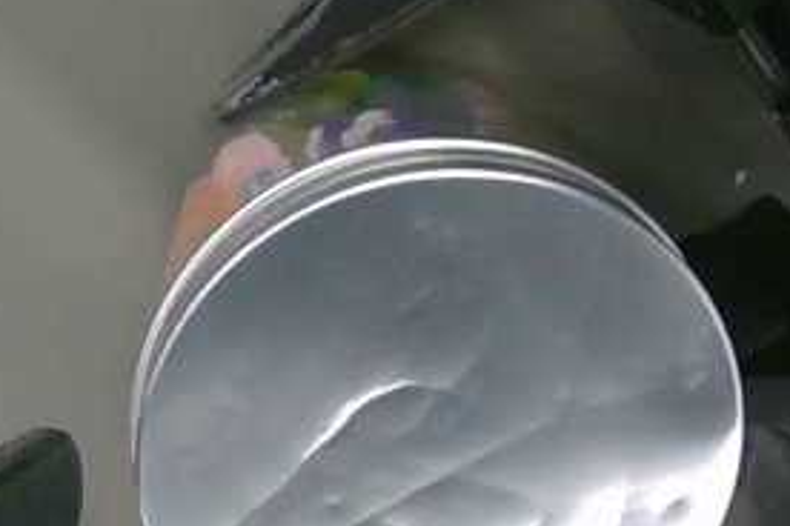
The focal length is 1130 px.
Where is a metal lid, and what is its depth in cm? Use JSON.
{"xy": [442, 395], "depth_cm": 15.2}
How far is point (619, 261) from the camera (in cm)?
15.0
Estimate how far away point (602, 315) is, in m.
0.15
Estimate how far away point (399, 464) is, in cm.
15.3
